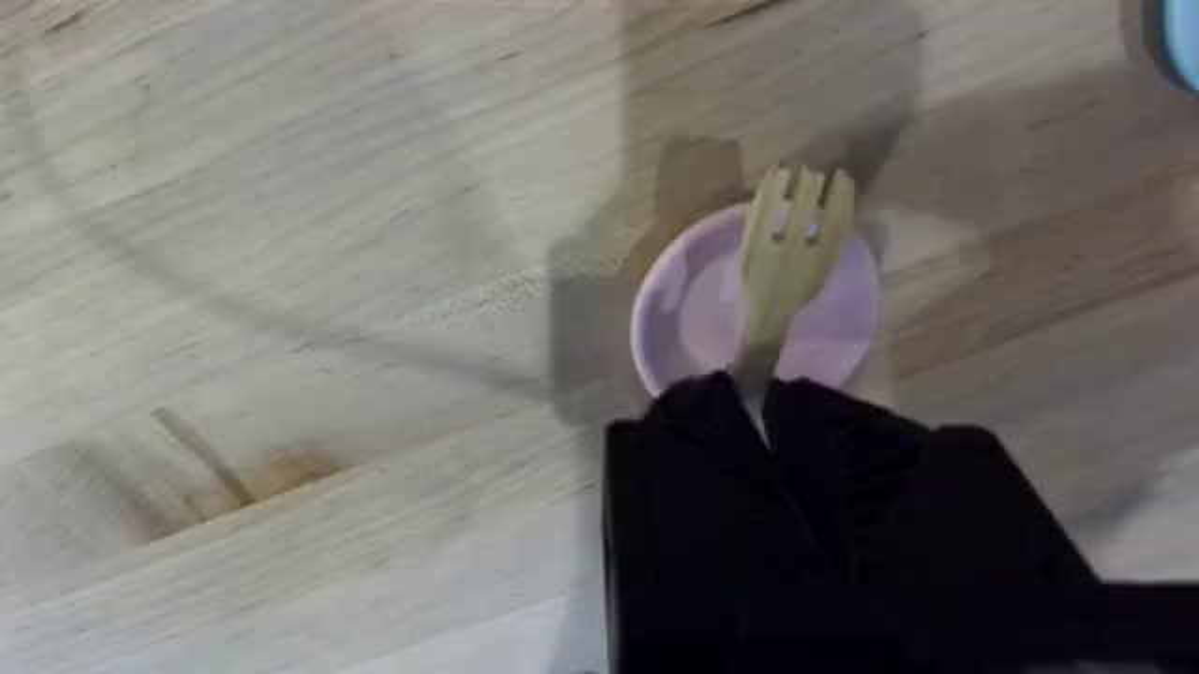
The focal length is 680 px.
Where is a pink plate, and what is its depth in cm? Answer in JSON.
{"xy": [697, 311], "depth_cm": 21.6}
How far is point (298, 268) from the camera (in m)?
0.20
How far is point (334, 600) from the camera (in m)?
0.26
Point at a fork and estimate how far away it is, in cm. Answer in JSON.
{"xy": [787, 244], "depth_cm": 18.5}
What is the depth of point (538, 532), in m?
0.26
